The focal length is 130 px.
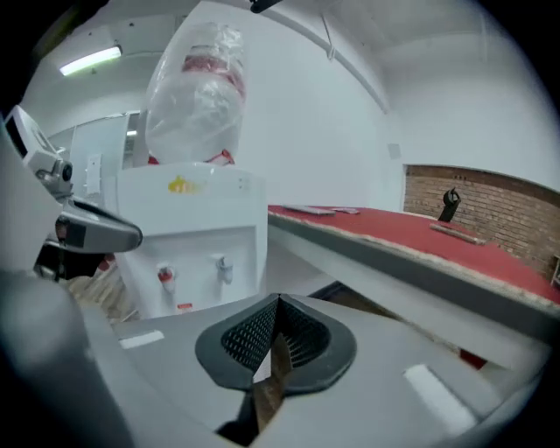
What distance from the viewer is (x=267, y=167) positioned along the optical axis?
20.99 inches

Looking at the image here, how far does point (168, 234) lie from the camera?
0.567ft

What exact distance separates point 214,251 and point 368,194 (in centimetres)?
129.3

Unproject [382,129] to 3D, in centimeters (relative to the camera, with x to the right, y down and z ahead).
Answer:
(114.3, -107.4, 108.1)

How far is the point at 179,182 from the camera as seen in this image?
0.554ft

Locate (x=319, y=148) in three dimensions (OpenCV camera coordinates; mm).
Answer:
(212, -420, 659)

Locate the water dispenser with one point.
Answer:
[198, 236]

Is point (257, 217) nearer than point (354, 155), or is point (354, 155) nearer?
point (257, 217)

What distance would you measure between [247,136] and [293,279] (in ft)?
2.555

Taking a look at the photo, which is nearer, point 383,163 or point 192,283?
point 192,283

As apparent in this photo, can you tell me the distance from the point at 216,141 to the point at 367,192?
123.2 cm

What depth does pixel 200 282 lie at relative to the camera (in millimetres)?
238

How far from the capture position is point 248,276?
0.283 m

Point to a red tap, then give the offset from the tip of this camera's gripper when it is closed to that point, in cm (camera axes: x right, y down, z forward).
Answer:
(164, 279), offset (-18.6, 3.9, 6.1)

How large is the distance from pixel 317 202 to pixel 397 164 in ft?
4.889

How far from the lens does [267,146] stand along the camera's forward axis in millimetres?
510

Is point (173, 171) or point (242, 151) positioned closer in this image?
point (173, 171)

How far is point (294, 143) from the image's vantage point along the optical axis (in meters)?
0.572

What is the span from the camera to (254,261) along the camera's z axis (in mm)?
278

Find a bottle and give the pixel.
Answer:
(198, 96)
